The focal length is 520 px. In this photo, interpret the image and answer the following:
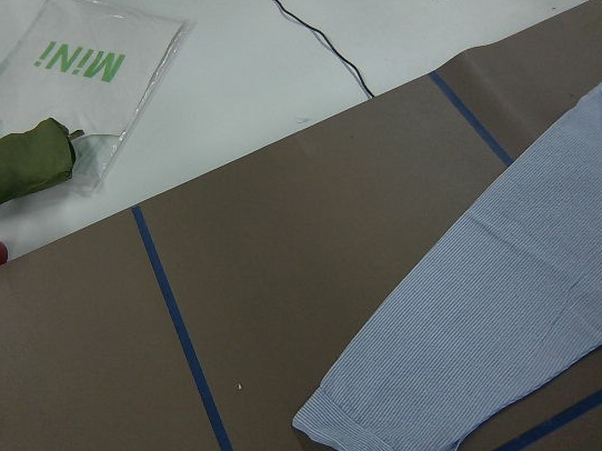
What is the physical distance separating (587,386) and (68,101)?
0.80m

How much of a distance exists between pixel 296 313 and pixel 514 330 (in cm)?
21.0

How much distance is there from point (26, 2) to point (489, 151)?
863 millimetres

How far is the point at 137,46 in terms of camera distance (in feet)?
2.84

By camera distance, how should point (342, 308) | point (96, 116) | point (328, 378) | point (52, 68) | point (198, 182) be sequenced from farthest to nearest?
point (52, 68), point (96, 116), point (198, 182), point (342, 308), point (328, 378)

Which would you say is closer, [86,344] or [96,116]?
[86,344]

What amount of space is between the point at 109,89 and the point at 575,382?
2.464 ft

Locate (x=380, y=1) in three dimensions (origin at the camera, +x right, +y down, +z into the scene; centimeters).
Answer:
(13.3, -37.6, 87.5)

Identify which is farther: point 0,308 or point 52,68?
point 52,68

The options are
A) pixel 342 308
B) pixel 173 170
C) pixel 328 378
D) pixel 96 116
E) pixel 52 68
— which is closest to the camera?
pixel 328 378

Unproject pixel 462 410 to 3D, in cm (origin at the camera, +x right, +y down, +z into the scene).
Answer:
(14.4, 16.5, 46.3)

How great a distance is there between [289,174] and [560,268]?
0.30m

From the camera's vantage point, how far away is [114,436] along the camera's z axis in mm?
478

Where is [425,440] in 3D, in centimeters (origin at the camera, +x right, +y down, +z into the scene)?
(10.9, 18.7, 45.1)

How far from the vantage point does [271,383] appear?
491 mm

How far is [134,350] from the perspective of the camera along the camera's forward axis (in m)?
0.52

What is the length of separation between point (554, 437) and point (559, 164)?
28.6 centimetres

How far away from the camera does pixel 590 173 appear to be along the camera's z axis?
22.31 inches

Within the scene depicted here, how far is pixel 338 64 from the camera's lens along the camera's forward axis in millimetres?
817

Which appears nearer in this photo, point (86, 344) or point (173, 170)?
point (86, 344)

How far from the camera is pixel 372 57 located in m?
0.82

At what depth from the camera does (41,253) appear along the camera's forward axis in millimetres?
576

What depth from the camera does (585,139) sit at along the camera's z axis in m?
0.59
